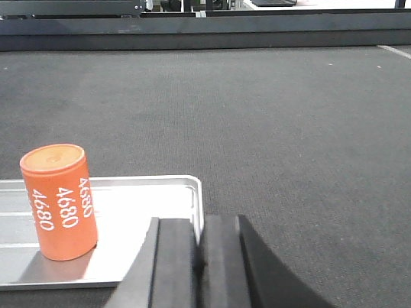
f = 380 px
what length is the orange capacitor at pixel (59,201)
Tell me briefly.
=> End to end, the orange capacitor at pixel (59,201) spans about 9.1 centimetres.
